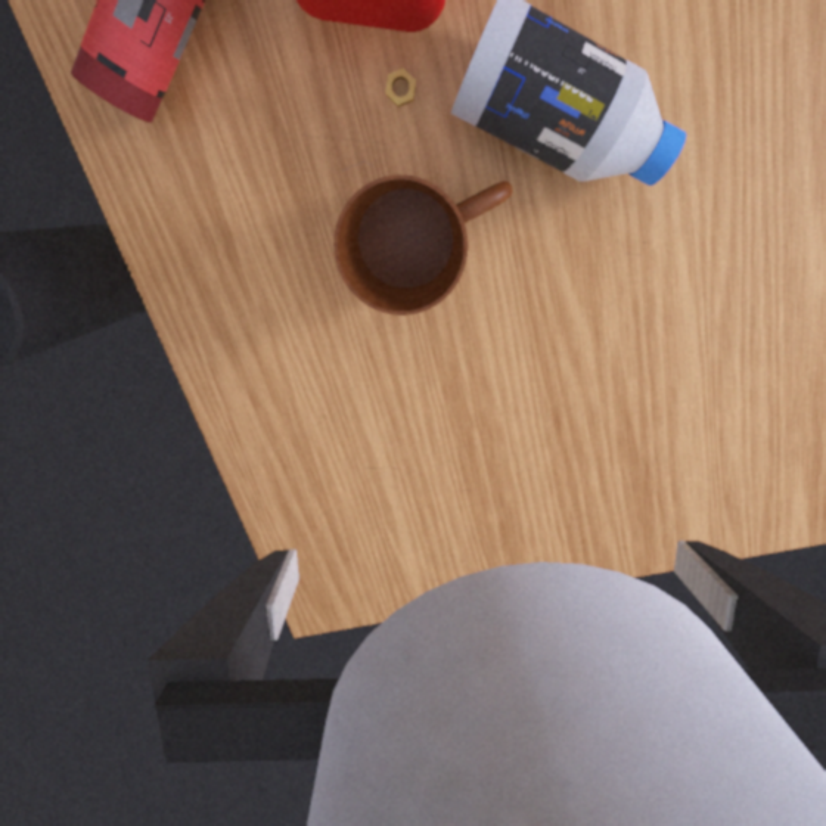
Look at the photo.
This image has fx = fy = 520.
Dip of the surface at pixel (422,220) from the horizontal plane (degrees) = 0°
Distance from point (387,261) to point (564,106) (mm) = 134 mm
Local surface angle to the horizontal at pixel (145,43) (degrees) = 38°
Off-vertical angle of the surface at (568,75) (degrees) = 81°
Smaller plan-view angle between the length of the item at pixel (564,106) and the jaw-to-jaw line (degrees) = 26°
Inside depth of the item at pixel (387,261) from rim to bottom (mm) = 58 mm
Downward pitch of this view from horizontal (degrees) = 68°
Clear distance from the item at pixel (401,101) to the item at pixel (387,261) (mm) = 42 mm
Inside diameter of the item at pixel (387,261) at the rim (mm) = 68 mm
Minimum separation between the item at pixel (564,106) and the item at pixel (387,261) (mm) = 18 mm
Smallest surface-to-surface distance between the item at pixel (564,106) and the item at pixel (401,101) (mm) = 24 mm
